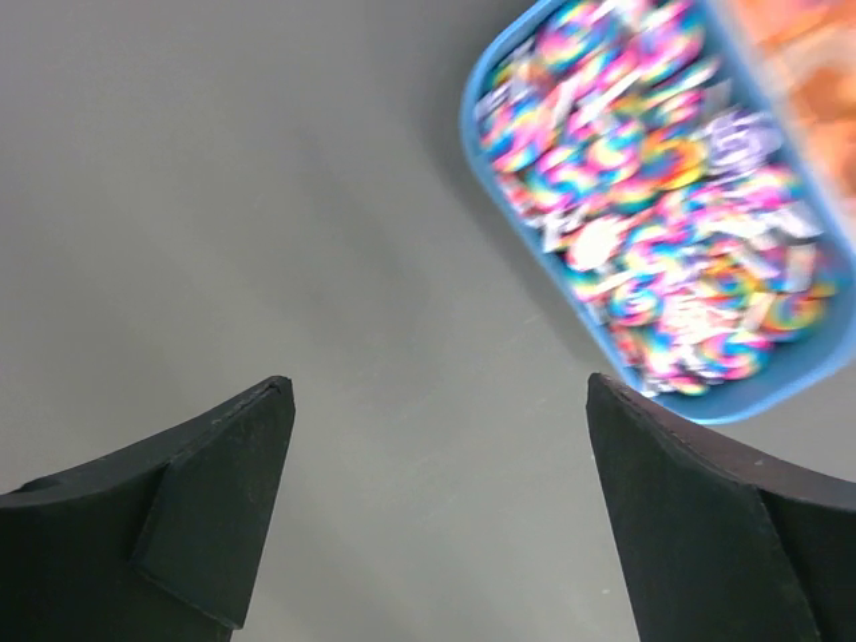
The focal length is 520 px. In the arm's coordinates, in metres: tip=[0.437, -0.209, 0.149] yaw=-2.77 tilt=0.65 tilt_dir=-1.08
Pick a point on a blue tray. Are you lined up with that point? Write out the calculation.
Blue tray: pixel (804, 361)
Going straight down, the gripper lands at: (461, 305)
Error right in the image ≈ 0.152 m
Error up in the image ≈ -0.016 m
Image right, in the arm's axes = (cos(yaw), sin(yaw)) = (cos(-2.77), sin(-2.77)) = (-0.932, -0.363)
Image up, in the arm's axes = (-sin(yaw), cos(yaw)) = (0.363, -0.932)
Move = error right × image right + error up × image up = 0.152 × (-0.932, -0.363) + (-0.016) × (0.363, -0.932) = (-0.147, -0.040) m
Goal = tip + move = (0.437, -0.209) + (-0.147, -0.040) = (0.290, -0.249) m
Distance to move = √((-0.147)² + (-0.040)²) = 0.152 m
Lined up (within 0.02 m)? 0.152 ≥ 0.02, so no
